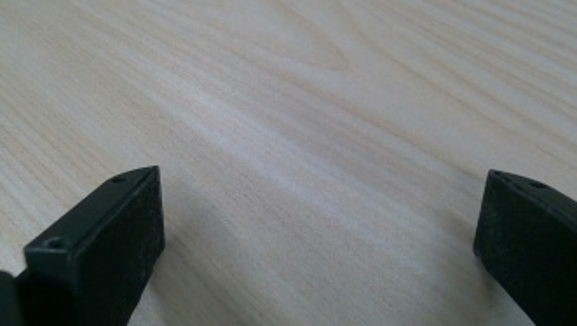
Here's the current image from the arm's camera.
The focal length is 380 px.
Depth check: is the spot at [271, 321] in front of the spot at [166, 79] from the camera's point of view? Yes or no?
Yes
Work out whether the spot at [562, 18] or the spot at [419, 185] is the more distant one.
The spot at [562, 18]
What is the distance between the camera and the spot at [497, 164]?
Roughly 4.6 in
camera to the spot at [342, 251] distance pls
Roughly 4.1 in
Compute the depth of the spot at [180, 222] in camera coordinates.
Roughly 4.2 in
